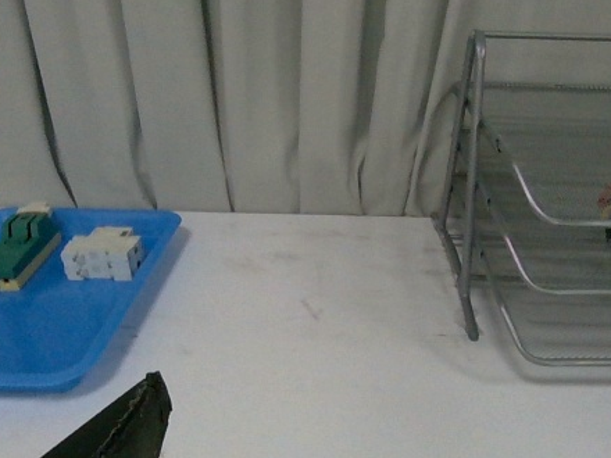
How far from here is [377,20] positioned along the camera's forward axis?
63.3 cm

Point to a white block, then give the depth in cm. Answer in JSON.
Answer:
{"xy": [103, 254], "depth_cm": 60.3}

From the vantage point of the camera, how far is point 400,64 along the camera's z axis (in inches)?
25.28

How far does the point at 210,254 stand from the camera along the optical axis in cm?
68.0

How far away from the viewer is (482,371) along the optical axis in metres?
0.484

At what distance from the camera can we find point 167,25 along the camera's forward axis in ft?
2.078

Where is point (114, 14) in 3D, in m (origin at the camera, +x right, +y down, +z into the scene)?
(-0.209, -0.235, 0.635)

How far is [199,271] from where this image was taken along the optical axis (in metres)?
0.644

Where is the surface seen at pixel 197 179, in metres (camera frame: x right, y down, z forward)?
(-0.140, -0.064, 0.742)

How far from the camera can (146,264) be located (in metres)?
0.613

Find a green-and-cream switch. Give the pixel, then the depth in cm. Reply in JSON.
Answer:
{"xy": [17, 246], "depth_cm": 63.1}

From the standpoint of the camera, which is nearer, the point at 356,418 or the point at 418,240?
the point at 356,418

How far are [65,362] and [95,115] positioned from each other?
1.093 feet

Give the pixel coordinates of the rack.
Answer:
(488, 188)

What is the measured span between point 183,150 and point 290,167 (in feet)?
0.450

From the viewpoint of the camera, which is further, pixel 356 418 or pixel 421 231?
pixel 421 231

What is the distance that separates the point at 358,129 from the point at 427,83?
0.100 m

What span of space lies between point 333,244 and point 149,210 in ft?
0.869

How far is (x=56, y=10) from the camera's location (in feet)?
2.107

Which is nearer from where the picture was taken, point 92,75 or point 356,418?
point 356,418
